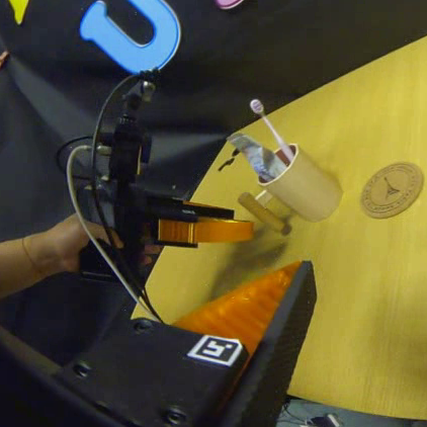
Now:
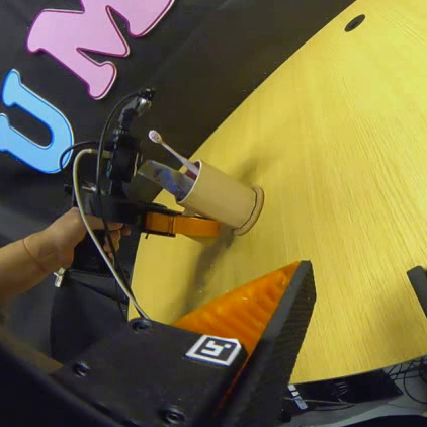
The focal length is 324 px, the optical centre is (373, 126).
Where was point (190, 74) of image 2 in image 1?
[343, 11]
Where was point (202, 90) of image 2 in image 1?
[350, 32]
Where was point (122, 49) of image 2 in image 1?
out of view
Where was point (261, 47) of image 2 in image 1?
out of view
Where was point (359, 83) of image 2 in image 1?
out of view
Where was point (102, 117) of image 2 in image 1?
[220, 31]
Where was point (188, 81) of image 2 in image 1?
[338, 18]
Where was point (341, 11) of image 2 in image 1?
out of view
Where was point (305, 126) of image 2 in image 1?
out of view
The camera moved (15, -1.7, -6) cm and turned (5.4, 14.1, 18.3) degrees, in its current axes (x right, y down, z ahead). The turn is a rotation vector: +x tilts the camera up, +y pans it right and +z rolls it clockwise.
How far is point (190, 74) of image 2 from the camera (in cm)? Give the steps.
Same point in image 1: (343, 11)
Lens distortion: too large to triangulate
Depth ≈ 70.6 cm
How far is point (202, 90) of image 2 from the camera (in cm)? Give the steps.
Same point in image 1: (350, 32)
Lens distortion: too large to triangulate
Depth ≈ 75.0 cm
